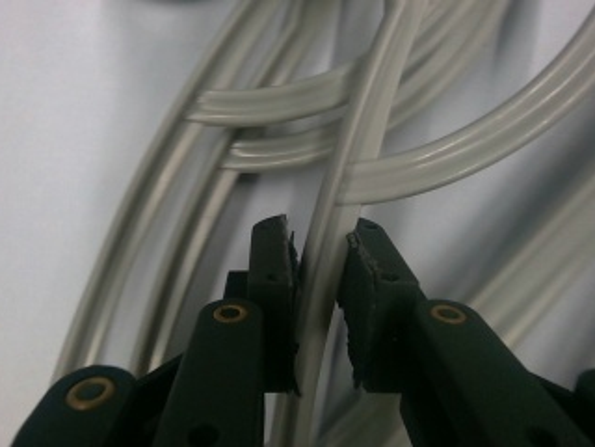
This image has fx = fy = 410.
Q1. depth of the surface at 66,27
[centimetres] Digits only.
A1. 14.1

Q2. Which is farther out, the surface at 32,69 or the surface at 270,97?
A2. surface at 32,69

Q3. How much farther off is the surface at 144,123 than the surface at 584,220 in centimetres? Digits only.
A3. 2.6

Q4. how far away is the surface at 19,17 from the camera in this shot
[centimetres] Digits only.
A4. 14.4

